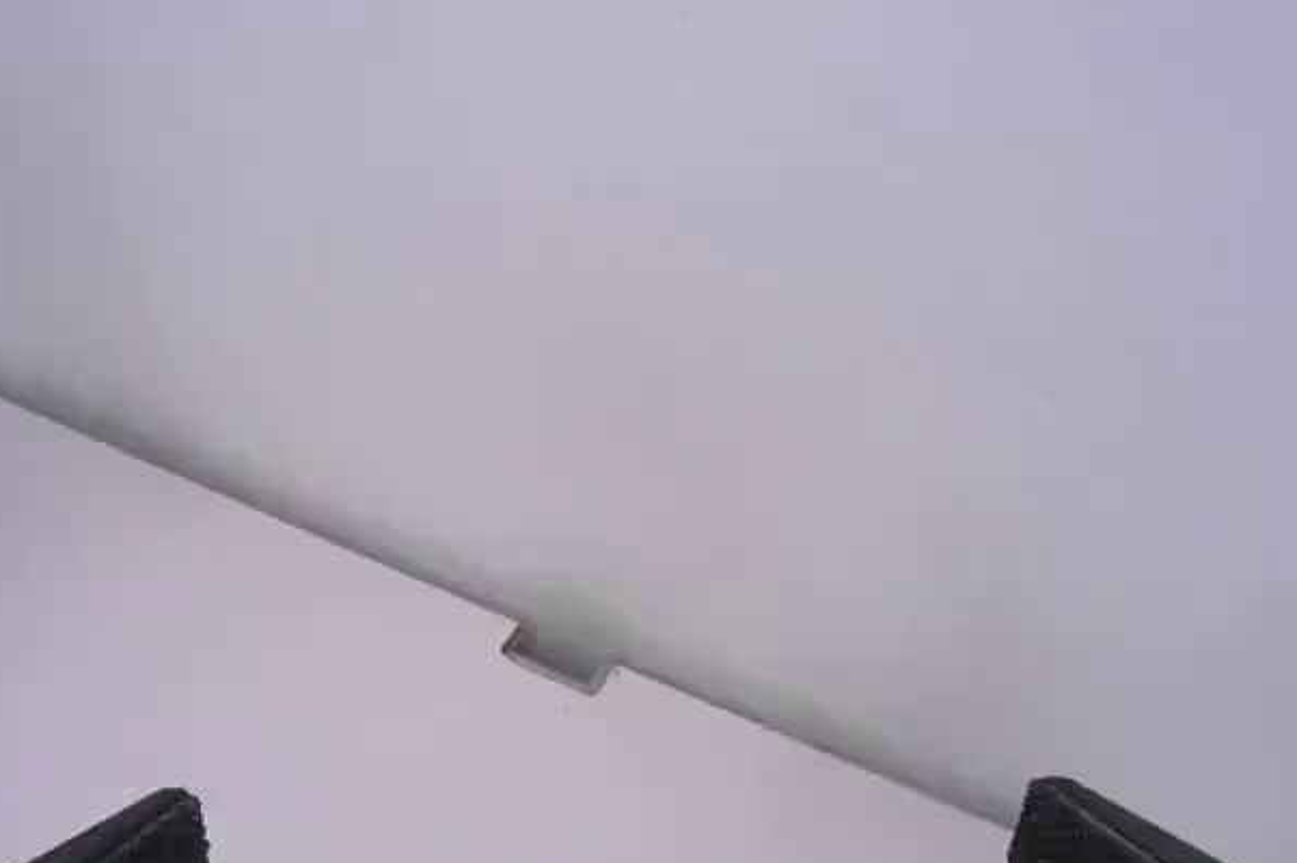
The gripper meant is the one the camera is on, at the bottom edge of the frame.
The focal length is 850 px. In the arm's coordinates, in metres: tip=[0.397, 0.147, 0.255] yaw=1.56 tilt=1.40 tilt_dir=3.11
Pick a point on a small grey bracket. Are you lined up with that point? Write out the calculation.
Small grey bracket: at (560, 661)
Spot straight below the gripper: below the image
Offset right in the image: about 0.009 m
Offset up in the image: about 0.319 m
Image right, in the arm's axes = (cos(yaw), sin(yaw)) = (cos(1.56), sin(1.56)) = (0.011, 1.000)
Image up, in the arm's axes = (-sin(yaw), cos(yaw)) = (-1.000, 0.011)
Move = offset right * image right + offset up * image up = 0.009 * (0.011, 1.000) + 0.319 * (-1.000, 0.011) = (-0.319, 0.013) m
New position = tip + move = (0.397, 0.147) + (-0.319, 0.013) = (0.078, 0.160) m
Distance to move = sqrt((-0.319)^2 + 0.013^2) = 0.319 m
Lined up (within 0.02 m)? 0.319 >= 0.02, so no
